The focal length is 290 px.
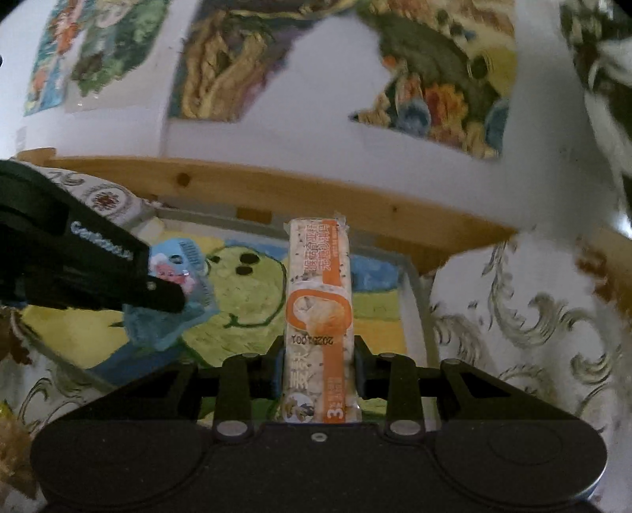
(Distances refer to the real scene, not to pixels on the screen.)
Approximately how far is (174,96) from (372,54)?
12.47 inches

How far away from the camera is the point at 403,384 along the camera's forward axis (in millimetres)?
78

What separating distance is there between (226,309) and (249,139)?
26.8cm

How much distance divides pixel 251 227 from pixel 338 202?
11.3 centimetres

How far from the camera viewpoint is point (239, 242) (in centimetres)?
36.1

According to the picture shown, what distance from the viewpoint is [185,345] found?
0.754ft

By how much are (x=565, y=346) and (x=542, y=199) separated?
34.1cm

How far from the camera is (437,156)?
15.24 inches

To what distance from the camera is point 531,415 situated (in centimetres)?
5.0

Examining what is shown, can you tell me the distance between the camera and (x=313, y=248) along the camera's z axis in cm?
15.9

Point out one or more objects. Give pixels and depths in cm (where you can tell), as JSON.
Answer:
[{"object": "painted tray", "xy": [379, 311], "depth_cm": 30.8}, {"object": "wooden rail", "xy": [316, 193], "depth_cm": 36.0}, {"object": "cloth", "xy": [532, 323], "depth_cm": 21.1}, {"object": "white wall", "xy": [296, 98], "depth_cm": 37.5}, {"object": "blue packet", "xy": [195, 284]}, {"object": "long orange-and-white bar", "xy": [317, 300], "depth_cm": 13.9}]

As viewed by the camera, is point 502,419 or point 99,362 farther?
point 99,362

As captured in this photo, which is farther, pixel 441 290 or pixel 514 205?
pixel 514 205

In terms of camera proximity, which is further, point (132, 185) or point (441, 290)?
point (132, 185)

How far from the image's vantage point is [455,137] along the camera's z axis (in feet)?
1.224

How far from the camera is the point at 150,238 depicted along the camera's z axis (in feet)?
1.113

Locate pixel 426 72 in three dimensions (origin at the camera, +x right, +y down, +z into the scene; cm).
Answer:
(15.7, -29.4, 33.9)

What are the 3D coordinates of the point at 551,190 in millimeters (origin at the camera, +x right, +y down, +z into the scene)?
(396, -142, 376)
